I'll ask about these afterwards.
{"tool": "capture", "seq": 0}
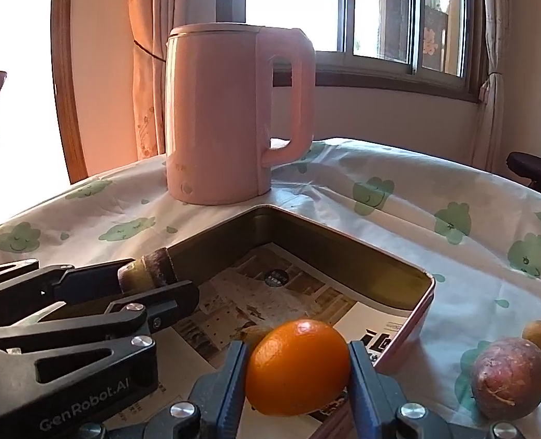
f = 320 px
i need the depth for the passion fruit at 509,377 approximately 10.9cm
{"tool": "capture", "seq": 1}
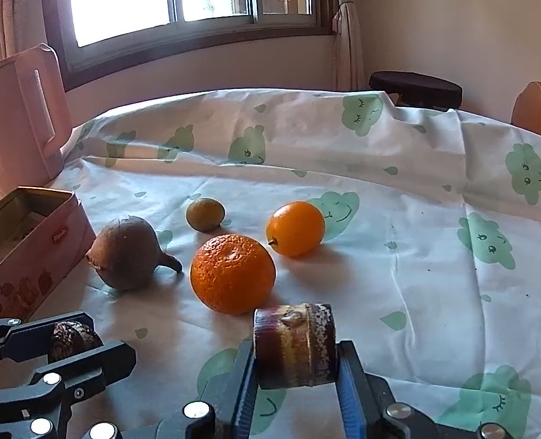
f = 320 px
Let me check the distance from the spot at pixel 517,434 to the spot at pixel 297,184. approximately 25.2cm
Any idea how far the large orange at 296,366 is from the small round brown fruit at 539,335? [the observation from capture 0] approximately 19.2cm
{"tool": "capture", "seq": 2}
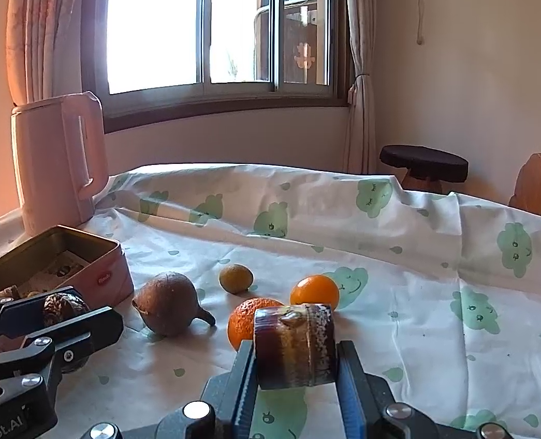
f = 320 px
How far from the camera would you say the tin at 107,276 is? approximately 24.8cm
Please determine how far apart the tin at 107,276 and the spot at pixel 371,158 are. approximately 232.0cm
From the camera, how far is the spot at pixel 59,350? approximately 10.1cm
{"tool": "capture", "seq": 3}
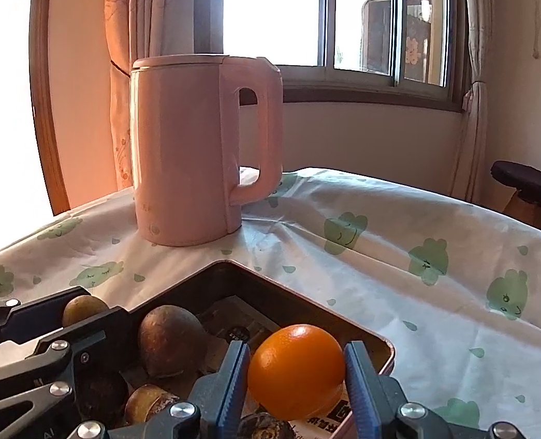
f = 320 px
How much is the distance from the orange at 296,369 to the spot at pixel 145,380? approximately 14.5cm
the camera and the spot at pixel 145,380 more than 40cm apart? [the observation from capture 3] no
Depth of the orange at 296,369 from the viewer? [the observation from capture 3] approximately 9.8cm
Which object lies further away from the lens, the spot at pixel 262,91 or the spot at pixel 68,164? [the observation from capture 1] the spot at pixel 68,164
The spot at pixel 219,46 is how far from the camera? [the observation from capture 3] approximately 101.0cm
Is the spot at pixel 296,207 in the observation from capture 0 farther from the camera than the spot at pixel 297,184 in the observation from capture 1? yes
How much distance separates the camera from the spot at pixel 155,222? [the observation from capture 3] approximately 35.5cm
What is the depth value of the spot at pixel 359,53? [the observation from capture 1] approximately 199.8cm
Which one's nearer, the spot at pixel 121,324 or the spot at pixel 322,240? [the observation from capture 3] the spot at pixel 121,324
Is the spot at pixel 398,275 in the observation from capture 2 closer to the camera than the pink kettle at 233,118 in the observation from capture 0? yes
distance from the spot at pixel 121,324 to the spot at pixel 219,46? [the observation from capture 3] approximately 111.0cm
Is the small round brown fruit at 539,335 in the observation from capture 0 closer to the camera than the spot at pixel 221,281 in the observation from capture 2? yes
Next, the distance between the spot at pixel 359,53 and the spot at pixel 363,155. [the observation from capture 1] approximately 212.6cm
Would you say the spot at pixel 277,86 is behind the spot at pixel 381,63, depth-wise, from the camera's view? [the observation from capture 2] no
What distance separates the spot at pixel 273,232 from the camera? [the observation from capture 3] approximately 36.9cm
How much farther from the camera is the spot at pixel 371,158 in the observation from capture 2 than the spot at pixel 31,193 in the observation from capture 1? 205.3cm
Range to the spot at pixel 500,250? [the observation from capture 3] approximately 26.0cm
